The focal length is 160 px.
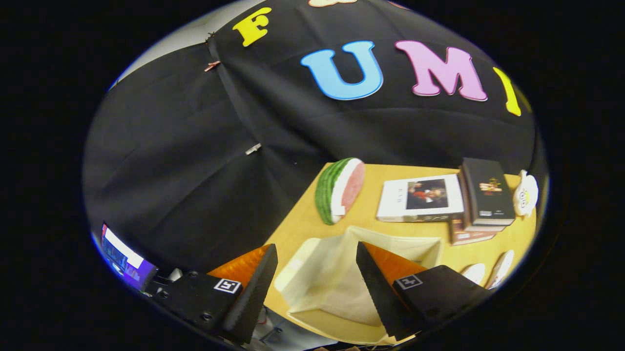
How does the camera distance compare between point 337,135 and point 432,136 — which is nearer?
point 432,136

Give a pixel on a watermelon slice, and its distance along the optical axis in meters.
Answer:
(339, 190), 0.510 meters

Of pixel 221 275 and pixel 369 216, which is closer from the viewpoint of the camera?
pixel 221 275

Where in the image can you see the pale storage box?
(322,285)

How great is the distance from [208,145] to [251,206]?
0.48 meters

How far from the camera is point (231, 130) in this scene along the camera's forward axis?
2.530 feet

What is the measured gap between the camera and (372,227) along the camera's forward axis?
1.567 feet

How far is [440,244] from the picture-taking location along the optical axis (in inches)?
7.73

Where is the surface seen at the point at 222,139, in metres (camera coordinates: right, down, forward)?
(-0.512, -0.263, 0.738)

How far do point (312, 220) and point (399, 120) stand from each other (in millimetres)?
609

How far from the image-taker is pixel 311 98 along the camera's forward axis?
0.67m

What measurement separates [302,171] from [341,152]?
0.32 m

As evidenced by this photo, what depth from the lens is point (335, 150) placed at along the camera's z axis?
2.690 feet

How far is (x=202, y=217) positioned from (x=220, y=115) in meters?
0.63

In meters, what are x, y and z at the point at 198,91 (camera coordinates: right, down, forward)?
(-0.638, -0.556, 0.540)

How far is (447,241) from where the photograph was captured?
0.32 m

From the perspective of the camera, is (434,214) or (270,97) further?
(270,97)

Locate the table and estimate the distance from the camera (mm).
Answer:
(298, 226), 605 mm

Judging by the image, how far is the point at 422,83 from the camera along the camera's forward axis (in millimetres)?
403

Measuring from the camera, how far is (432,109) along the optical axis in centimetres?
46.9
